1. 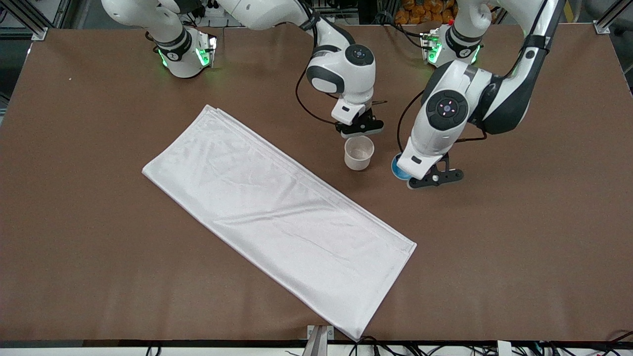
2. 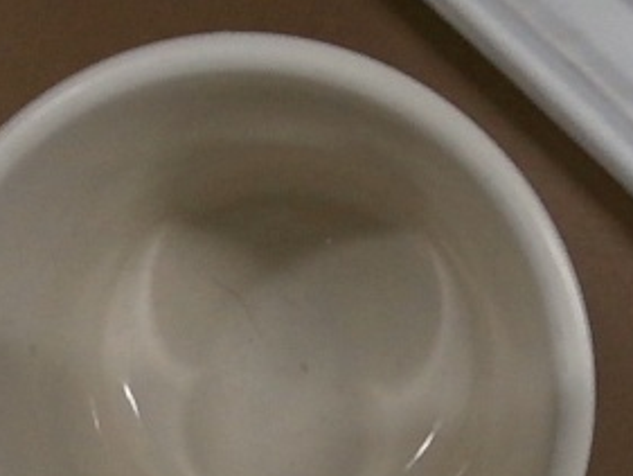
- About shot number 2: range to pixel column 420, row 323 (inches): 7
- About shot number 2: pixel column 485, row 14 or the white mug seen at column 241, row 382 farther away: pixel column 485, row 14
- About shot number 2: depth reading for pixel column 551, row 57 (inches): 9
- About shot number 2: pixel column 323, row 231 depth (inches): 8
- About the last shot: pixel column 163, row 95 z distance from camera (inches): 5
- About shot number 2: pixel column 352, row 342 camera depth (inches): 8
